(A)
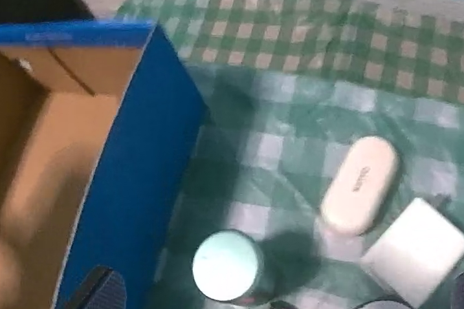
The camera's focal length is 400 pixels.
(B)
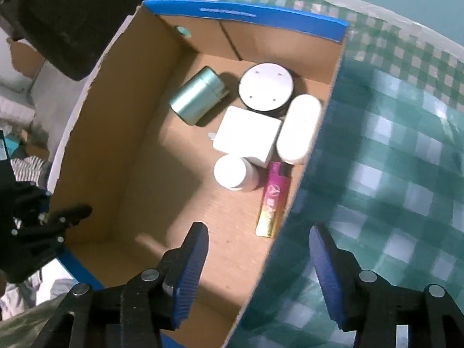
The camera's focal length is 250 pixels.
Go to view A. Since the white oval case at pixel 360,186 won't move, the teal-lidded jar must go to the right in the image to meet it.
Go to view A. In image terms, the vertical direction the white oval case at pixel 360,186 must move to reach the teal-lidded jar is down.
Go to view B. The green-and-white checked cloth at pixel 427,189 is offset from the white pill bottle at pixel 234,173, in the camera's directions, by 21 centimeters right, 2 centimeters down and 1 centimeter forward.
